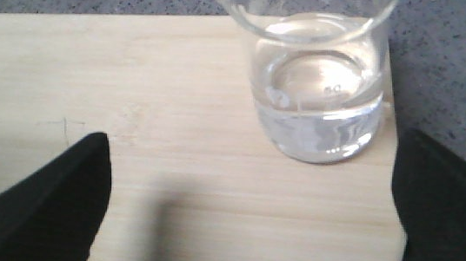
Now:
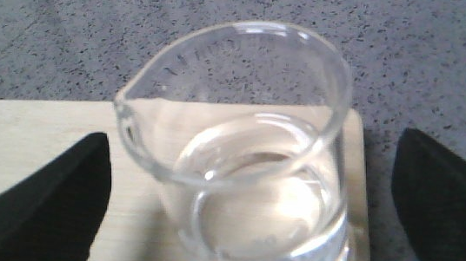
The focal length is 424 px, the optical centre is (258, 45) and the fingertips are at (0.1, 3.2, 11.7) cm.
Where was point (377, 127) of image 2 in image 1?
[397, 36]
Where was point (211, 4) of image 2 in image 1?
out of view
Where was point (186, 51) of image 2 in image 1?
out of view
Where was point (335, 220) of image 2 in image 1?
[372, 93]
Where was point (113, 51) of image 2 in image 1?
out of view
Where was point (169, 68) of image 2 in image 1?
out of view
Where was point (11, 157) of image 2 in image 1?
[92, 58]
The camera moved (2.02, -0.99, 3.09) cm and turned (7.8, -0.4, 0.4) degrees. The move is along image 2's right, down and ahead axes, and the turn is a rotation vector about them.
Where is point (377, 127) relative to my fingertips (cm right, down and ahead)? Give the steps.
In image 1: (397, 36)
Lens distortion: small
Corrected for the turn = (397, 36) rotated by (-7.8, 0.4, -0.4) degrees = (401, 93)
Disparity in y = 93 - 127 = -34 px
Pixels from centre = 93 - 45 = 48 px
Depth = (focal length * move down - pixels from centre * move ahead) / disparity = (424 * (-0.99) - 48 * 3.09) / (-34) = (-419.76 - 148.32) / (-34) = -568.08 / (-34) = 16.7 cm
Right of the camera = (x - centre x) * depth / focal length = (377 - 258) * 16.7 / 424 = 4.7 cm
Down from the camera = (y - centre y) * depth / focal length = (127 - 45) * 16.7 / 424 = 3.2 cm
From the fingertips = (right, down, depth) - fingertips = (4.7, 3.2, 16.7) - (0.1, 3.2, 11.7) = (4.6, 0.0, 5.0) cm
Is that point where the fingertips would close? no
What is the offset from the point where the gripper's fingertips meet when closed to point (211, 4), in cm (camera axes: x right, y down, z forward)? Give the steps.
In image 1: out of view, so can't triangulate
Depth by eye: about 28.3 cm
Right of the camera = (x - centre x) * depth / focal length = (211 - 258) * 28.3 / 424 = -3.1 cm
Down from the camera = (y - centre y) * depth / focal length = (4 - 45) * 28.3 / 424 = -2.7 cm
From the fingertips = (right, down, depth) - fingertips = (-3.1, -2.7, 28.3) - (0.1, 3.2, 11.7) = (-3.2, -5.9, 16.6) cm
Is that point where the fingertips would close? no
